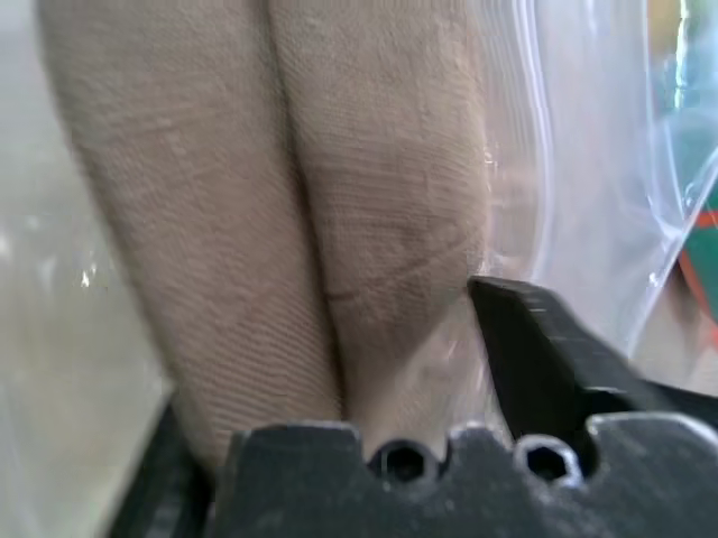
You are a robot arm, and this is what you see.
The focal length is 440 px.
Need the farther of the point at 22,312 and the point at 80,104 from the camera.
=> the point at 22,312
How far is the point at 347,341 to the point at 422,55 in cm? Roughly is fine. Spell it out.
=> six centimetres
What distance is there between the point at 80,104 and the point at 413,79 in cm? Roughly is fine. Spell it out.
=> six centimetres
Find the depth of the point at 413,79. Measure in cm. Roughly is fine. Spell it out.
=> nine centimetres
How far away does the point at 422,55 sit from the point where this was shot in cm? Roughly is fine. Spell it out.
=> nine centimetres
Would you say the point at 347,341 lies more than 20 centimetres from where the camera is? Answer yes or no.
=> no
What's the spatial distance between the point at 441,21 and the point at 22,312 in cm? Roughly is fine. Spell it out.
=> twelve centimetres
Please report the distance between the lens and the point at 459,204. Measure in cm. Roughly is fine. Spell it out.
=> nine centimetres
